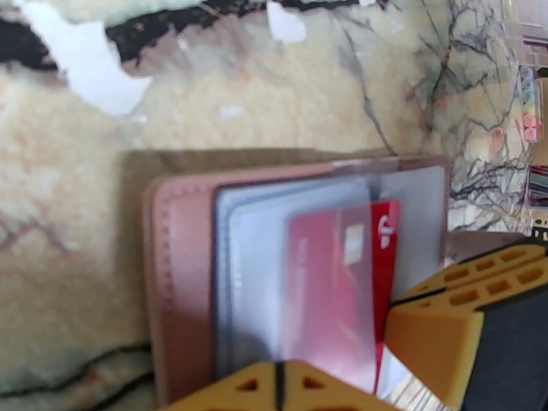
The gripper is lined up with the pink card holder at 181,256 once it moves 1 cm to the left and 3 cm up.
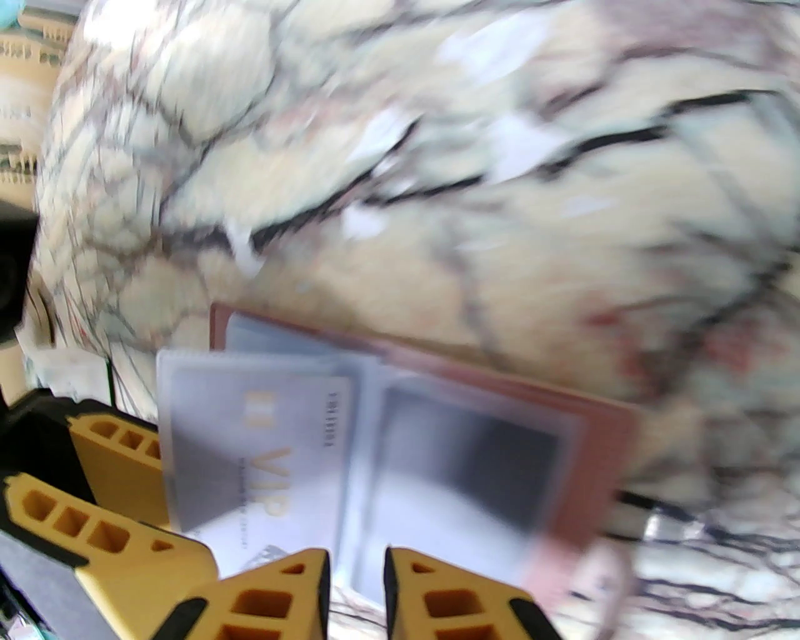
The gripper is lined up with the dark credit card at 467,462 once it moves 3 cm to the right and 0 cm up.
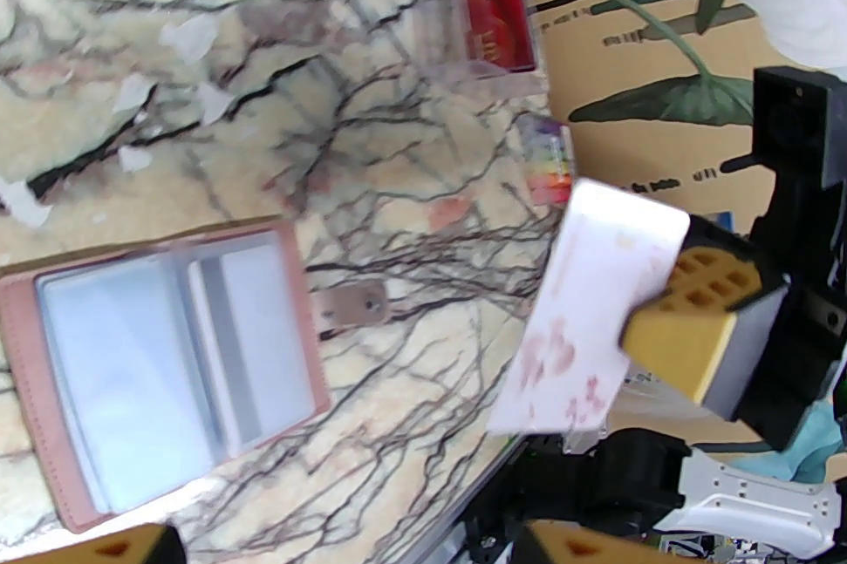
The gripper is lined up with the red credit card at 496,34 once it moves 14 cm to the right and 5 cm up.
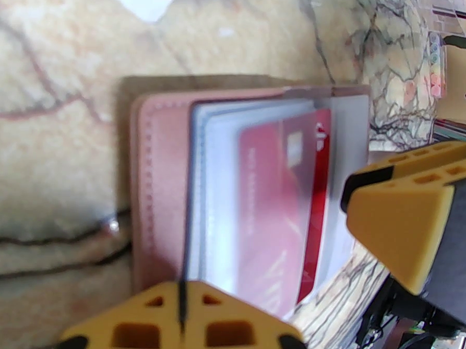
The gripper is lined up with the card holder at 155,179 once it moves 0 cm to the left and 3 cm up.
